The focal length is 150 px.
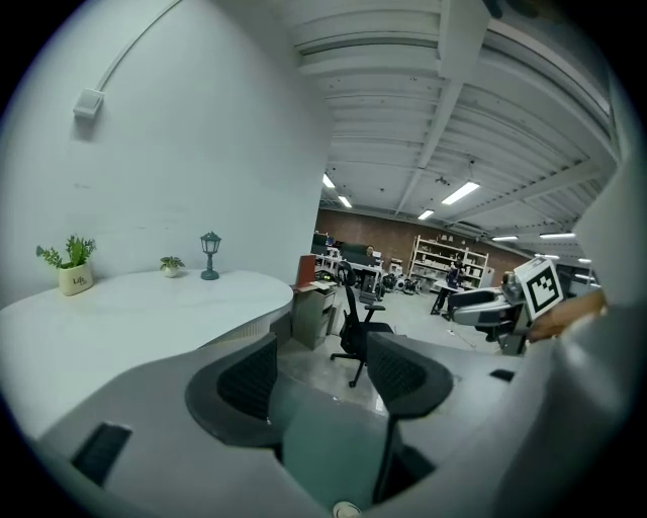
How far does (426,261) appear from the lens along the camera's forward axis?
188.38 inches

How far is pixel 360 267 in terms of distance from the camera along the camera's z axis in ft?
11.945

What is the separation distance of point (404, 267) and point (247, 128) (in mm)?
5405

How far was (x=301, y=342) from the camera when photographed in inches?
69.35

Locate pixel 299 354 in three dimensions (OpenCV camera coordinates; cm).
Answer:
(-27.2, 107.4, 154.3)

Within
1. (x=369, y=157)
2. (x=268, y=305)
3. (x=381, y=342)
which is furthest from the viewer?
(x=369, y=157)

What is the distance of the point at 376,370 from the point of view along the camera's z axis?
3.09 inches

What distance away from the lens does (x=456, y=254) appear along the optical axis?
14.637 feet

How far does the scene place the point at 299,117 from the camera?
1.055m

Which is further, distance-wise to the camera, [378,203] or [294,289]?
[378,203]

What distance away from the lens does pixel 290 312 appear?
1817 mm

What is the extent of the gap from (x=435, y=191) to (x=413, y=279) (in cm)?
312.7

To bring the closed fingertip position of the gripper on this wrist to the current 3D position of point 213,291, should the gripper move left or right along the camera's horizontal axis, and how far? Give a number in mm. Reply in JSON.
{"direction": "left", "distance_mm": 393}

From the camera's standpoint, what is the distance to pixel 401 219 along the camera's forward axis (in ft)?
15.442

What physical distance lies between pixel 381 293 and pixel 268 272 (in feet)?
10.724

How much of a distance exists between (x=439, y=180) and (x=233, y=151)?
2.846 meters

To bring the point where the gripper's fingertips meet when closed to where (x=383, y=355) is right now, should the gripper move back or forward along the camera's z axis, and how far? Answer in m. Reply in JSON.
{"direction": "back", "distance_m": 0.037}

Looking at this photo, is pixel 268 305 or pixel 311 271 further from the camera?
pixel 311 271

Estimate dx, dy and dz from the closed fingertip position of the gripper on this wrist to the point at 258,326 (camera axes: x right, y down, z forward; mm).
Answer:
(-252, 196, 405)

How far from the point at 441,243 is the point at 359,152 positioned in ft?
14.094

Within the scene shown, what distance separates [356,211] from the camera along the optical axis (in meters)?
4.972

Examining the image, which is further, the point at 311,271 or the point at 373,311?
the point at 311,271

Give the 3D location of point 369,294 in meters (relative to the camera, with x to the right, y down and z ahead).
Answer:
(1.054, 0.826, 3.402)

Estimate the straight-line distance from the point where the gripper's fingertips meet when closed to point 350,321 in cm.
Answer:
133.6

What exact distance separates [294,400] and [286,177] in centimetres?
164.3

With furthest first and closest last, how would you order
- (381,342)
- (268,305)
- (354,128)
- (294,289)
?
1. (354,128)
2. (294,289)
3. (268,305)
4. (381,342)

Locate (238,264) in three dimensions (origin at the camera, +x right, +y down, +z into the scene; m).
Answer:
(-0.560, 0.034, 0.918)
